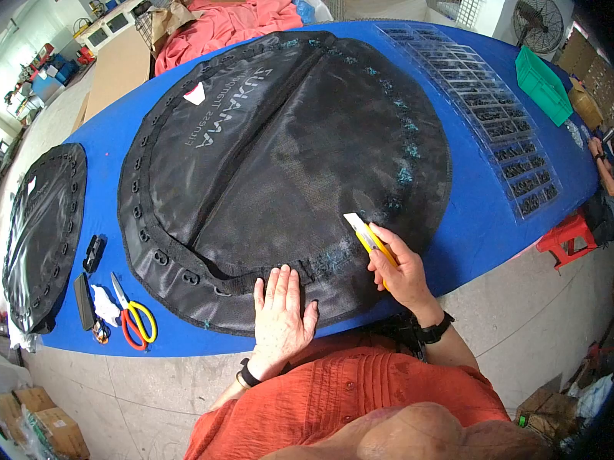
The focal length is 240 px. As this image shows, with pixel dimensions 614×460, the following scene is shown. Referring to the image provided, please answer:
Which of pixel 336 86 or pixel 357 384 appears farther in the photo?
pixel 336 86

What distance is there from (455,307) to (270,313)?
3.670 feet

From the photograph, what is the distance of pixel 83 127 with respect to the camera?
2.035ft

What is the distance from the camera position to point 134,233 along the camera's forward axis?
45.9 centimetres

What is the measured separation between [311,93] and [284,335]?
0.56 metres

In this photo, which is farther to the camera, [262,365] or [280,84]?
[280,84]

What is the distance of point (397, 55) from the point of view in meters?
0.59

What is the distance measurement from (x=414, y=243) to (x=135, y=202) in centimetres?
65.7

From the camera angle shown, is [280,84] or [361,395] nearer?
[361,395]

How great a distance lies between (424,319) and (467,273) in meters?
0.16

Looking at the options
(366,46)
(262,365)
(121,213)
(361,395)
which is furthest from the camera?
(366,46)

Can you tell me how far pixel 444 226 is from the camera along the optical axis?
42.5 cm

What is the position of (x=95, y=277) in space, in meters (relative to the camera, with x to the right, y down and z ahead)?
(-0.566, 0.136, 0.436)

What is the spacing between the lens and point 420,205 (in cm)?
44.1

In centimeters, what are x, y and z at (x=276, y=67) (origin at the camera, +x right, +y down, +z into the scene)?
(-8.0, -47.5, 56.6)

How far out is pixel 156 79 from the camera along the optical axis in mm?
654

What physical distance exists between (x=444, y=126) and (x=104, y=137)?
112.3 cm

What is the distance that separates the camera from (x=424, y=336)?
0.37 m

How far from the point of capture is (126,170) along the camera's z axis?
0.53 m

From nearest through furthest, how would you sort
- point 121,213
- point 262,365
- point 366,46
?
point 262,365, point 121,213, point 366,46

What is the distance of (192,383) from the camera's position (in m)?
1.00

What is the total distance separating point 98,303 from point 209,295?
0.35m

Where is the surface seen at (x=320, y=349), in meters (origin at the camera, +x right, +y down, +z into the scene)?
(0.030, 0.238, 0.428)
